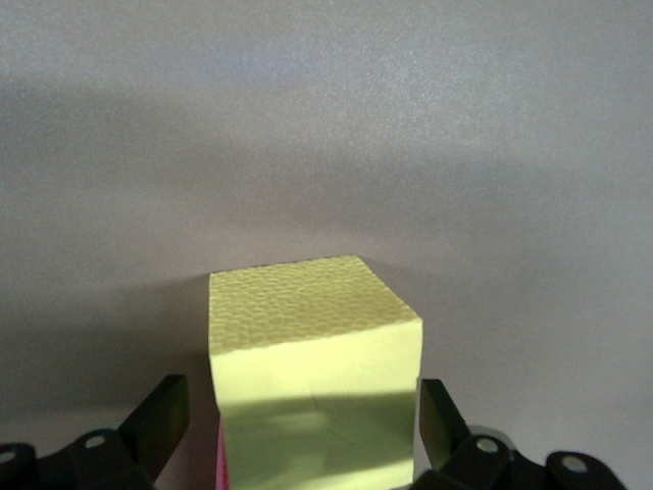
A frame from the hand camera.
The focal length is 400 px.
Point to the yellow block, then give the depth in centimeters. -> (x=306, y=358), 10.1 cm
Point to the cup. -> not found
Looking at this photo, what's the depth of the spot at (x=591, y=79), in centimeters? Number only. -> 16.8
